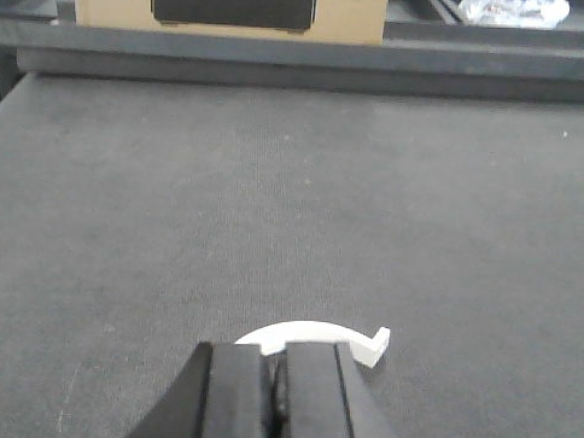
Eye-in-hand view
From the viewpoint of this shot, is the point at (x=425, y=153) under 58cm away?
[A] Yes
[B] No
[B]
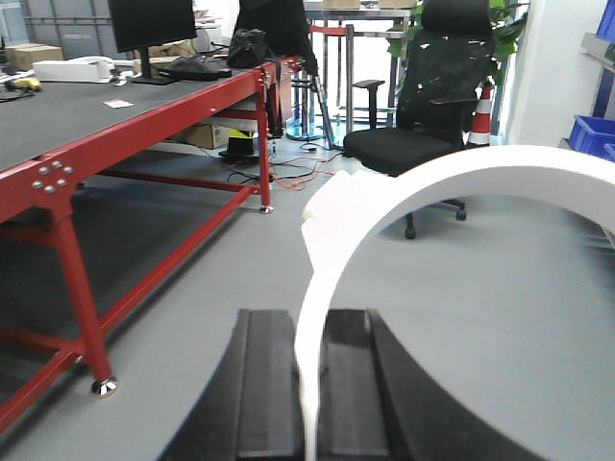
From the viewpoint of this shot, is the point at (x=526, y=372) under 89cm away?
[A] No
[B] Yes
[A]
